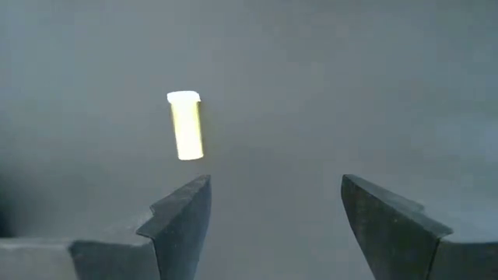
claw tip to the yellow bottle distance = 15.0 cm.
